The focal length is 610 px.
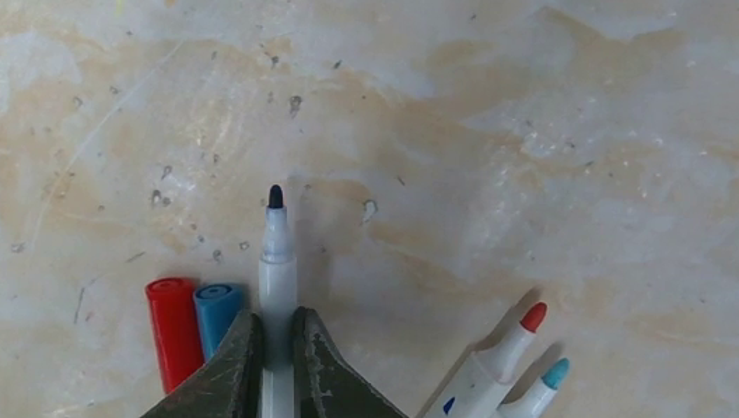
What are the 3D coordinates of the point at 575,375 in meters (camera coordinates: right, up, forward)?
(0.051, -0.041, 0.154)

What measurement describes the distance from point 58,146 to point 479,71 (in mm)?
101

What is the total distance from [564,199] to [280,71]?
0.230 feet

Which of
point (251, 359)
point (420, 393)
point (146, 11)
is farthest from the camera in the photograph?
point (420, 393)

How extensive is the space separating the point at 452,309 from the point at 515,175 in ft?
0.117

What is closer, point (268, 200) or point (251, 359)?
point (251, 359)

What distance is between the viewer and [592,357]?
0.153m

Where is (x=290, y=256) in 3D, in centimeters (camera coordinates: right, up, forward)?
(-1.9, -1.1, 14.1)

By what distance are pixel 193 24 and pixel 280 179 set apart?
1.57 inches

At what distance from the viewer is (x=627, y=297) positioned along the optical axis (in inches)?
5.85

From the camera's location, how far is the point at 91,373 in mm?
160

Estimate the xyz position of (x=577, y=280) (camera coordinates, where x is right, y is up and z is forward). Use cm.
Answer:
(4.8, -1.7, 14.8)

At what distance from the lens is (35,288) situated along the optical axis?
6.04 inches

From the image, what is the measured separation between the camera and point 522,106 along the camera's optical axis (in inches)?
5.40

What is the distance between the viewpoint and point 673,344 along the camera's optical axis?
151 mm

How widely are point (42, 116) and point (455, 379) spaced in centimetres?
12.1

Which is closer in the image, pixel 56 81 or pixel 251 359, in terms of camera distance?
pixel 251 359

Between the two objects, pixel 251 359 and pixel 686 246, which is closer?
pixel 251 359

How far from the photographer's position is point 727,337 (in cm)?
15.0

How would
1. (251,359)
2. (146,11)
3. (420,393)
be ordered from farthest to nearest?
(420,393) → (146,11) → (251,359)

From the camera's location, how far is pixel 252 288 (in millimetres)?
151

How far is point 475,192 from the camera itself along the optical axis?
14.3 cm

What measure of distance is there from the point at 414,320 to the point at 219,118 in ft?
0.225
